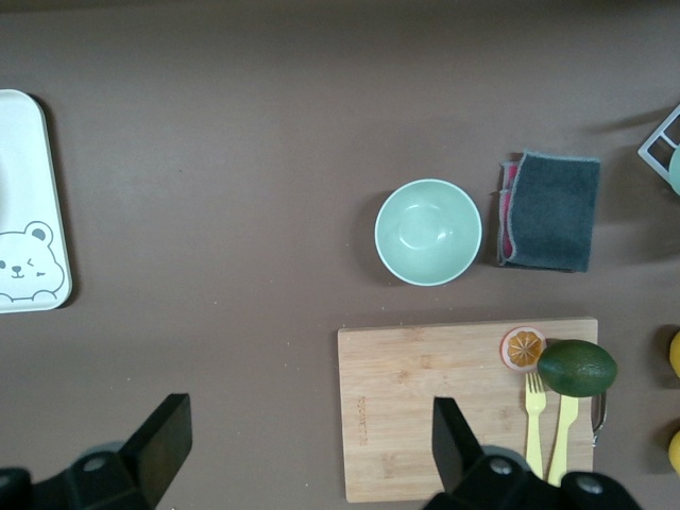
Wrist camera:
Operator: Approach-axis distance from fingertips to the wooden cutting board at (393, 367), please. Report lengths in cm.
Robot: That'd be 34.5 centimetres.
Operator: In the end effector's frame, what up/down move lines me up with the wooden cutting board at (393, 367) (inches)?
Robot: Move the gripper 4.8 inches down.
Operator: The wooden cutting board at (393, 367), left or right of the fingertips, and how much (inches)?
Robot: Maybe 3.1 inches right.
